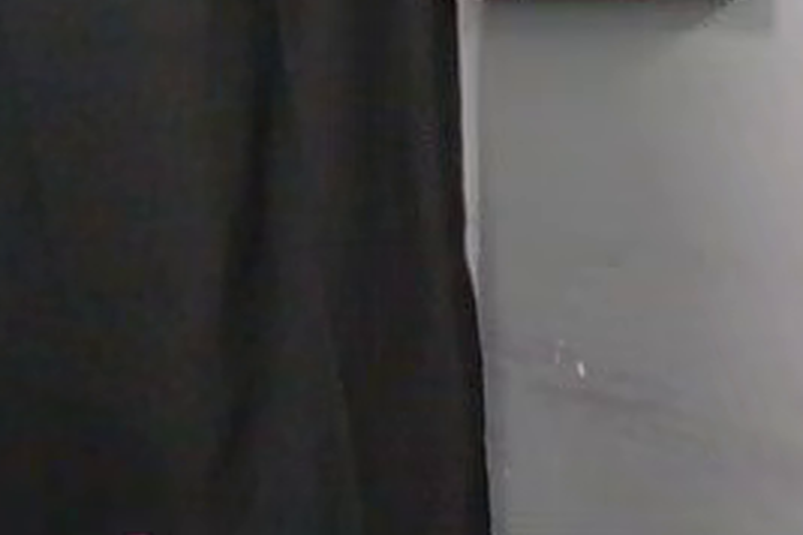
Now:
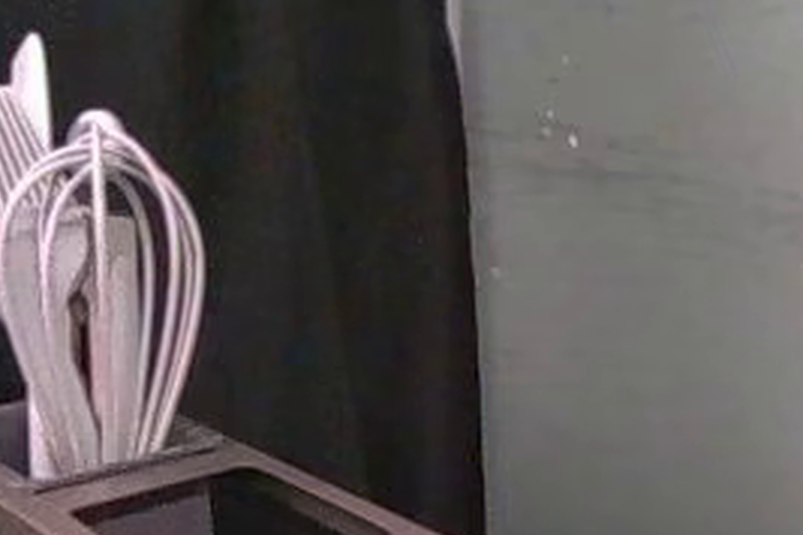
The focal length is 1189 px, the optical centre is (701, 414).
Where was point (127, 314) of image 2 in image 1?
out of view
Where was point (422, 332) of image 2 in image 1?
[440, 532]
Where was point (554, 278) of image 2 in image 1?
[564, 486]
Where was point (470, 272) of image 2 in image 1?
[485, 475]
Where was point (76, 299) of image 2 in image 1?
out of view
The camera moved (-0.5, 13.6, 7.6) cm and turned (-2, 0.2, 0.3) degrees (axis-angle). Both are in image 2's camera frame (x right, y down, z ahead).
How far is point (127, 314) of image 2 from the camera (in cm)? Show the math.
Match in image 1: out of view, so can't triangulate
Depth by eye ≈ 30.5 cm
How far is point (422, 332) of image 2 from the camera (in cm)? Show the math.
Match in image 1: (440, 532)
Lens distortion: small
With the camera's turn undone = (440, 532) rotated by (2, -0.2, -0.3) degrees = (437, 492)
Parallax in y = 492 - 332 = 160 px
Pixels from centre = 492 - 414 = 78 px
Depth = (focal length × move down - pixels from centre × move ahead) / parallax = (1189 × 13.6 - 78 × 7.6) / 160 = (16170.4 - 592.8) / 160 = 15577.6 / 160 = 97.4 cm
